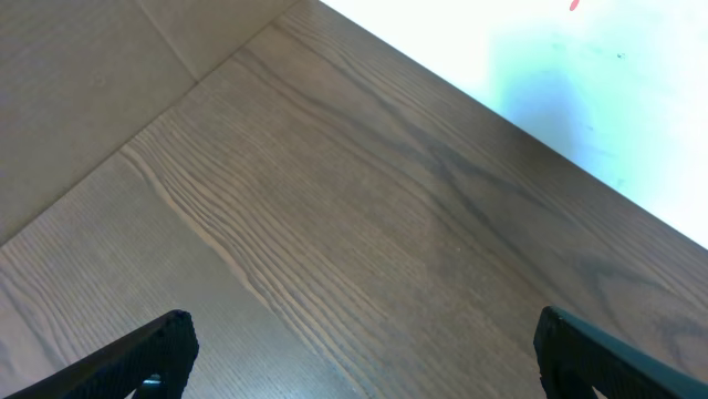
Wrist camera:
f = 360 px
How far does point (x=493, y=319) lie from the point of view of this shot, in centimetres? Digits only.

36.8

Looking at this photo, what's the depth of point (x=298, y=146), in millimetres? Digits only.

454

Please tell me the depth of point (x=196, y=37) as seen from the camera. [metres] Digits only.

0.458

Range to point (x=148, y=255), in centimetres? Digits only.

41.4

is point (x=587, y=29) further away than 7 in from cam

Yes

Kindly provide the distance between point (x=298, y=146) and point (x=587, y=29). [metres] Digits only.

0.320

